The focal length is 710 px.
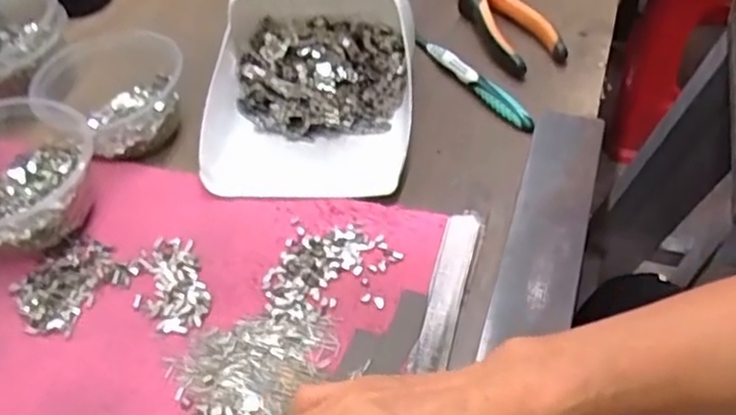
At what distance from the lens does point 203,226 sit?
1.598ft

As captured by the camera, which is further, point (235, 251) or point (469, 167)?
point (469, 167)

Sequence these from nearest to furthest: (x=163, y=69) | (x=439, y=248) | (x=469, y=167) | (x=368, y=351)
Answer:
(x=368, y=351)
(x=439, y=248)
(x=469, y=167)
(x=163, y=69)

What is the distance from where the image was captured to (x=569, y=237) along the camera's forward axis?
1.514 ft

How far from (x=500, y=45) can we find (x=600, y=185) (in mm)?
829

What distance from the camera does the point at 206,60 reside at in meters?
0.618

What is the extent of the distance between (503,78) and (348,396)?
33.7 cm

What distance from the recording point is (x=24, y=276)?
474 millimetres

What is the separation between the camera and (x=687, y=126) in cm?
83.9

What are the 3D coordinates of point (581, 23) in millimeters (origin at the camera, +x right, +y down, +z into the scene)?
(187, -162, 611)

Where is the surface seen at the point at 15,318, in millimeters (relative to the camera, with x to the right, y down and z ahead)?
(-223, 70, 456)

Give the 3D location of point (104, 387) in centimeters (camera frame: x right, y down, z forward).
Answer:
(-15.3, 10.5, 41.9)

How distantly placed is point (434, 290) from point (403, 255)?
0.033 meters

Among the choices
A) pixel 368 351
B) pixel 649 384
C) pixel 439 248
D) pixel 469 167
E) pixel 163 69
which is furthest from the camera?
pixel 163 69

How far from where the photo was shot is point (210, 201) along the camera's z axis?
505 mm

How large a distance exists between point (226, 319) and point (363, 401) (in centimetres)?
15.1

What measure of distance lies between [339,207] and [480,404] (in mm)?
208

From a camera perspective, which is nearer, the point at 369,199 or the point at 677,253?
the point at 369,199

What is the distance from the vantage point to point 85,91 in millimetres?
629

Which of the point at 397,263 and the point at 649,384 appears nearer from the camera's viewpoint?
the point at 649,384

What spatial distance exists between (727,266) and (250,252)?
423 millimetres

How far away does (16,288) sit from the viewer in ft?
1.545

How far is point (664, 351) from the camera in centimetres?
32.8
